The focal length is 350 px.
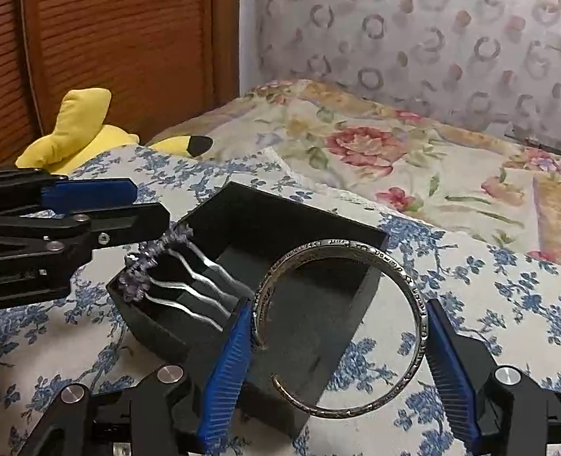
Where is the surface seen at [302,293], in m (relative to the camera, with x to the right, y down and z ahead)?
(0.015, 0.048, 0.252)

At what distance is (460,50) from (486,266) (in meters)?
1.80

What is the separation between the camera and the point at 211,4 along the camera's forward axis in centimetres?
109.6

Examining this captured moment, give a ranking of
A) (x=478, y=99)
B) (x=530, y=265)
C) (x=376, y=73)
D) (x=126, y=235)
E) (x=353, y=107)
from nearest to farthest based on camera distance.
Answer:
(x=126, y=235) → (x=530, y=265) → (x=353, y=107) → (x=478, y=99) → (x=376, y=73)

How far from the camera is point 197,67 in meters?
1.20

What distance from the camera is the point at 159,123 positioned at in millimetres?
1136

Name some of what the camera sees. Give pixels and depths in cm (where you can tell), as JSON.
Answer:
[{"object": "silver cuff bangle", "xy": [398, 280]}, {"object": "floral-covered worktop", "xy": [540, 319], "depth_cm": 21.1}]

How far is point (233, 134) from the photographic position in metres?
1.03

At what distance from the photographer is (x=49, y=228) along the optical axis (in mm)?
114

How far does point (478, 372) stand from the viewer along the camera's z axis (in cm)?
7.4

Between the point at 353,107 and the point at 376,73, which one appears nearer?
the point at 353,107

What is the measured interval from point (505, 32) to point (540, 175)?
1028 mm

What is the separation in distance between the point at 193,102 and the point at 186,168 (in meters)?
0.97

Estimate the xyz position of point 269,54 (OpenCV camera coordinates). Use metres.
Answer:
(-0.103, -1.134, 2.104)

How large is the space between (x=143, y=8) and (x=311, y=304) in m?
1.06

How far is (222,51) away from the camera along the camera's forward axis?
53.75 inches

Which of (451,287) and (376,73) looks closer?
(451,287)

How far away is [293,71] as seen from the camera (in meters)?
2.10
